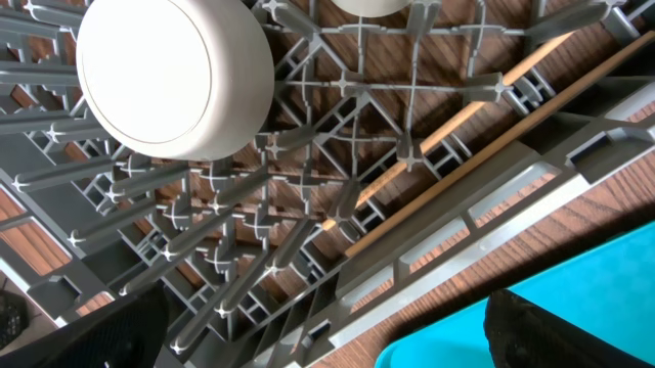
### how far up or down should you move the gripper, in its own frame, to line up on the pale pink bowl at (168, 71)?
It's 0.049 m up in the gripper's frame.

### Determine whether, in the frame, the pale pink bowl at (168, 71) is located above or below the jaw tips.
The pale pink bowl at (168, 71) appears above the jaw tips in the frame.

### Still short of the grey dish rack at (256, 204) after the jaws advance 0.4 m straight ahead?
No.

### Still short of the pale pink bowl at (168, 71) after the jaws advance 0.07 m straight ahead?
Yes.

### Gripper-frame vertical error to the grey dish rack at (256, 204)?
Go 0.072 m down.

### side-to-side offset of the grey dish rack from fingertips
About 0.063 m to the left, I think.

